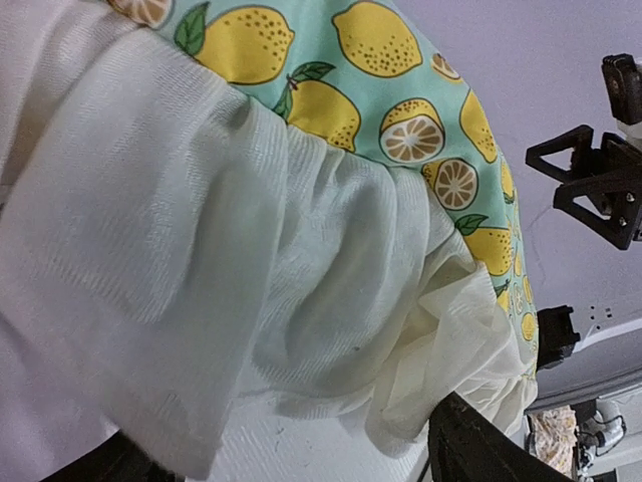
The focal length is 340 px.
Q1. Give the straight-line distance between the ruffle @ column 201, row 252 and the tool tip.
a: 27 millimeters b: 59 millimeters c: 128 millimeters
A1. b: 59 millimeters

